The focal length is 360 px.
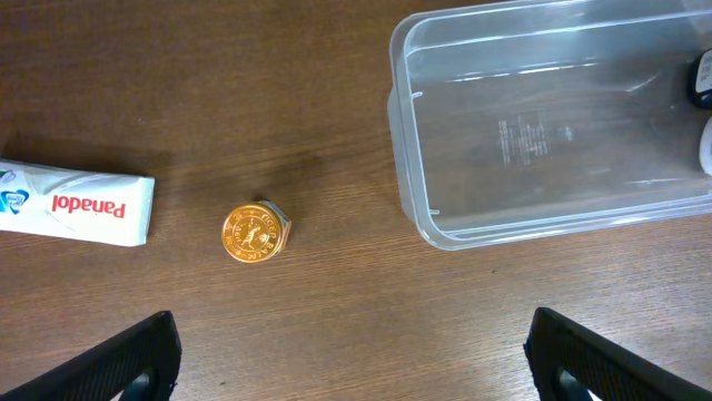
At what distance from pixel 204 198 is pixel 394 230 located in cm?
15.4

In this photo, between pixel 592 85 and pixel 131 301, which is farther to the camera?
pixel 592 85

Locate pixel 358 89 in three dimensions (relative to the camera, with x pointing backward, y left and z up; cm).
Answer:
(-29.7, -0.1, 9.2)

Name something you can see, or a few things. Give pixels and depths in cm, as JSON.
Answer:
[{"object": "gold disc", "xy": [256, 233], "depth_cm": 23.6}, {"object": "white Panadol box", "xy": [72, 203], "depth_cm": 25.2}]

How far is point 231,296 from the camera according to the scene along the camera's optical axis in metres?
0.286

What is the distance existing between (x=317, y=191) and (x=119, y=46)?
0.198m

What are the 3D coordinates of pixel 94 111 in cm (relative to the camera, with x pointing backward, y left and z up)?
(-28.5, 21.0, 7.2)

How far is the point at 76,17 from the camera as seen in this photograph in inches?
11.30

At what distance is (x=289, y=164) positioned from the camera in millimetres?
292

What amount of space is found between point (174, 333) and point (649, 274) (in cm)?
36.5

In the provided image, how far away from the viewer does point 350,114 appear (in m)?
0.296

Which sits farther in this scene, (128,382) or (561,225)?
(561,225)

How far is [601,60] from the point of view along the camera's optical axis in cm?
30.4

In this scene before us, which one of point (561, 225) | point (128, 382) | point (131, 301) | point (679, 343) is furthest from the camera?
point (679, 343)

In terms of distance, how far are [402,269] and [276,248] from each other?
0.353 feet

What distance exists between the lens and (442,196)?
29.7 centimetres

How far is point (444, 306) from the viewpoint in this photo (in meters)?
0.295

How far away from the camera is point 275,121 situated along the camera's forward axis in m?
0.292
